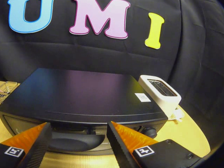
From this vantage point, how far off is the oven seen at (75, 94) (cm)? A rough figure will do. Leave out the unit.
23

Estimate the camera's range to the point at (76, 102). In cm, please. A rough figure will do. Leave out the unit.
20

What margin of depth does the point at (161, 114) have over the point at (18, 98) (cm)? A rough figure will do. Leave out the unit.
5

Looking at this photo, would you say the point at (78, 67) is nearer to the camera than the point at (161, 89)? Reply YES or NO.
NO

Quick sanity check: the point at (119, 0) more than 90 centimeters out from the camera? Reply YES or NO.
NO

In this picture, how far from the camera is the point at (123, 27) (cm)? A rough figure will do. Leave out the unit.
65

